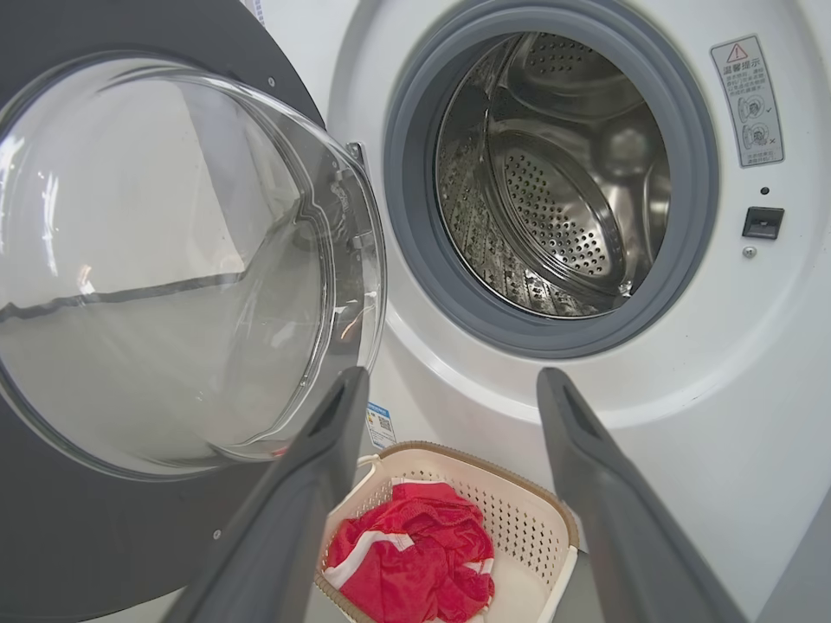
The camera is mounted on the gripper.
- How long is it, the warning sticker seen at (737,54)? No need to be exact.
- around 3in
